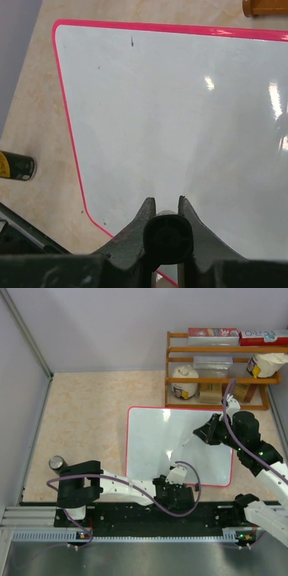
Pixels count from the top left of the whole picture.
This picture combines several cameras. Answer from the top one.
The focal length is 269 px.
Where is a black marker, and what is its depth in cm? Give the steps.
Position in the image: (166, 239)
Edges: (166, 214), (169, 264)
Size in pixels = sqrt((169 - 166)^2 + (264 - 214)^2) = 50 px
Actual size ≈ 1.5 cm
Depth = focal length * actual size / size in pixels = 269 * 1.5 / 50 = 8.1 cm
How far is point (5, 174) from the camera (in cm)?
53.9
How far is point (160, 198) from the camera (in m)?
0.295
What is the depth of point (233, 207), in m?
0.236
